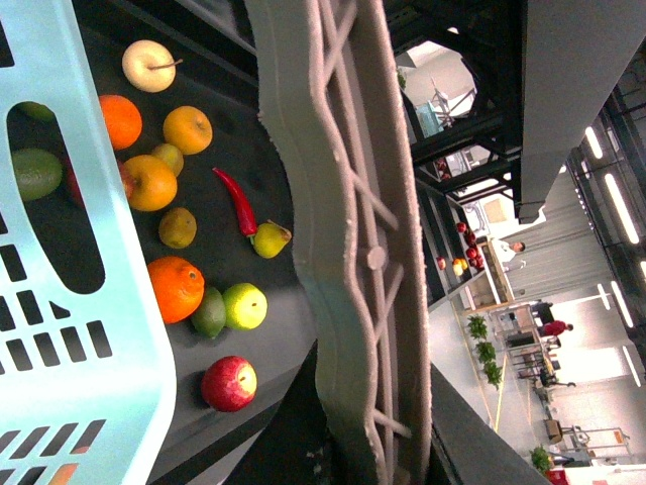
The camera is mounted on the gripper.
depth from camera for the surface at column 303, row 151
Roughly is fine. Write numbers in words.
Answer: six centimetres
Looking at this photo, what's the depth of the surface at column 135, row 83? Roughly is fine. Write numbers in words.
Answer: sixty-five centimetres
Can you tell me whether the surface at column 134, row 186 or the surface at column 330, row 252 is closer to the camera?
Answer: the surface at column 330, row 252
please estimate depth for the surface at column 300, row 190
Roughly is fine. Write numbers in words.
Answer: seven centimetres
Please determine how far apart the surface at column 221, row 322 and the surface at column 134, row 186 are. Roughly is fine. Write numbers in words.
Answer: twenty-four centimetres
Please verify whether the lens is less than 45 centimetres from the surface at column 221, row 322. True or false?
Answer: false
